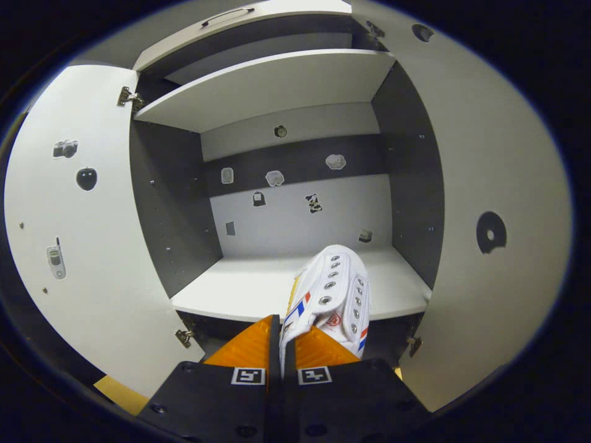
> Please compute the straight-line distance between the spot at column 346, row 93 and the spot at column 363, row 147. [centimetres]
About 16.3cm, straight-line.
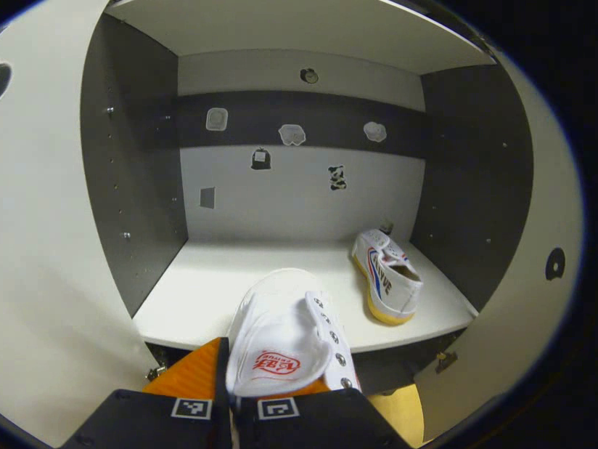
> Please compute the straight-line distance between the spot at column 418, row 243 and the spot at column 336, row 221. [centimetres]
About 20.0cm, straight-line.
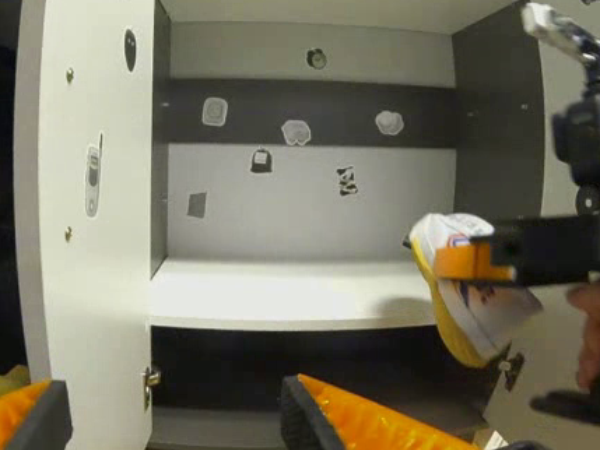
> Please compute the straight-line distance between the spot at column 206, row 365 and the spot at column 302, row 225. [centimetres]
About 30.3cm, straight-line.
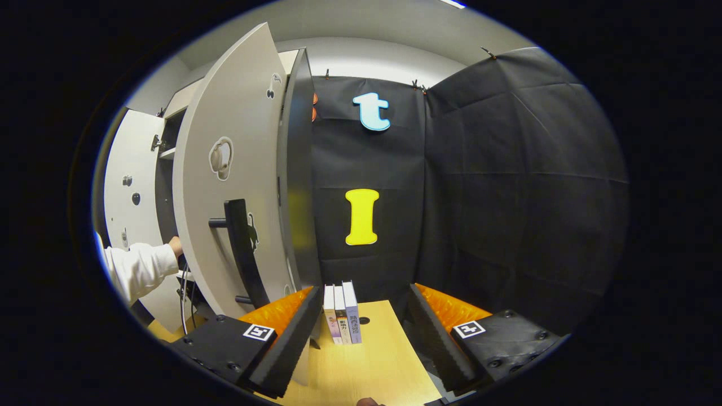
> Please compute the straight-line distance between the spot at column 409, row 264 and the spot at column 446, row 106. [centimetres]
About 107.9cm, straight-line.
